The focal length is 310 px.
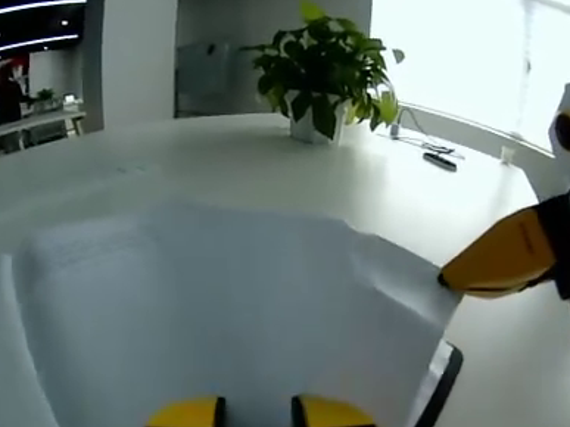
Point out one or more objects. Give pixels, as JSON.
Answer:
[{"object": "bright window", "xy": [491, 6]}]

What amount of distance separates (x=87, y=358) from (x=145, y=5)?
3.01 m

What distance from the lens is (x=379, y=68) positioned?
2.310 feet

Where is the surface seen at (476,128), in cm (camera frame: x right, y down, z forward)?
(133.3, -62.9, 181.4)

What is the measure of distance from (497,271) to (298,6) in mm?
3008

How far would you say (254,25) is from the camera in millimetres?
2711

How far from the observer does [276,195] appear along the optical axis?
0.39 m

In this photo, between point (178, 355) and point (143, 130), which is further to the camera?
point (143, 130)

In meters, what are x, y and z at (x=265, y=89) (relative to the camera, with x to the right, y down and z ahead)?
(-0.045, -0.329, 0.771)

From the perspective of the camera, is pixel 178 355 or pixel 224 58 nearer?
pixel 178 355

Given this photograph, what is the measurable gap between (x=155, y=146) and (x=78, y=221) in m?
0.37

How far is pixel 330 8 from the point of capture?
2228mm

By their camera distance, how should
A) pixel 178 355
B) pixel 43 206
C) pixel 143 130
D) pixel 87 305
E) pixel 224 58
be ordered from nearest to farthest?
pixel 178 355, pixel 87 305, pixel 43 206, pixel 143 130, pixel 224 58

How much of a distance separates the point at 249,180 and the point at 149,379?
337 millimetres

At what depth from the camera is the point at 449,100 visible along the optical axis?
6.257 ft

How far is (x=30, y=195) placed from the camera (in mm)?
346

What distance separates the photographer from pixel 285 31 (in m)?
0.64

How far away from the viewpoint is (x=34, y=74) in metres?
4.33
